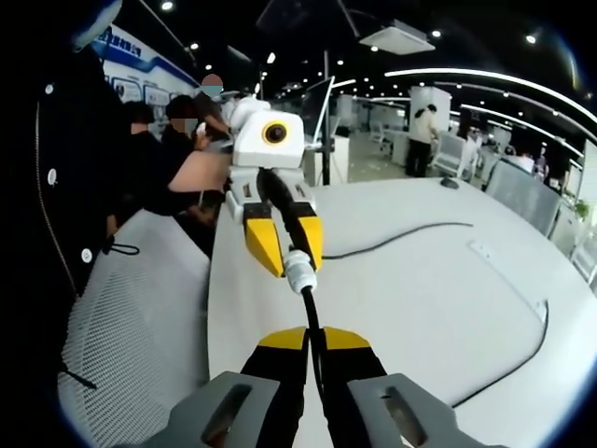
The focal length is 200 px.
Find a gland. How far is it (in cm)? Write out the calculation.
Pixel: (297, 267)
Edge pixels: (286, 276), (312, 266)
Size in the image = sqrt((312 - 286)**2 + (276 - 266)**2) = 28 px
True size ~ 2.1 cm
Depth = focal length * true size / size in the image = 200 * 2.1 / 28 = 15.0 cm
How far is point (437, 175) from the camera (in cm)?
236.7
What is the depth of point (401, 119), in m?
4.050
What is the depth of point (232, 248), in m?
0.398
